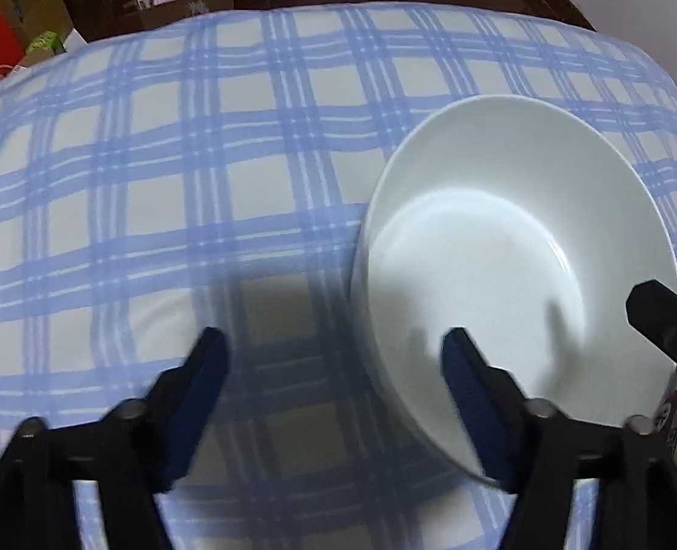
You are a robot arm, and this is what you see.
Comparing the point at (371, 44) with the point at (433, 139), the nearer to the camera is the point at (433, 139).
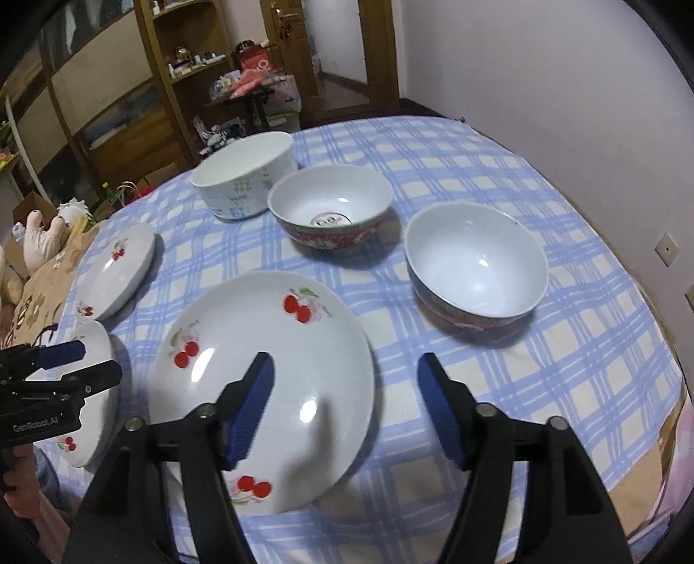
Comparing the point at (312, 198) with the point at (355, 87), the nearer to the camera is the point at (312, 198).
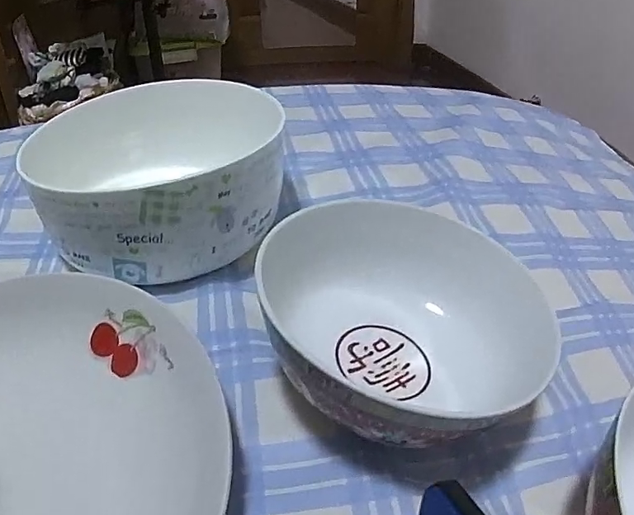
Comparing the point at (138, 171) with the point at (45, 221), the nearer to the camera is the point at (45, 221).
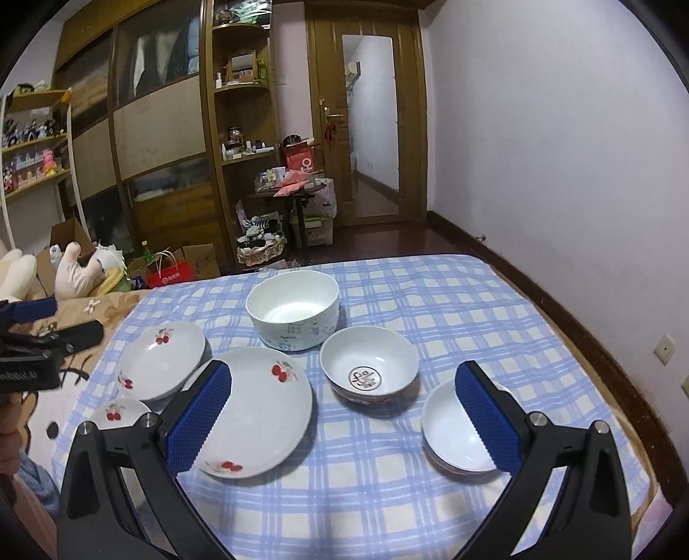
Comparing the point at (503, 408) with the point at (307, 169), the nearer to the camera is the point at (503, 408).
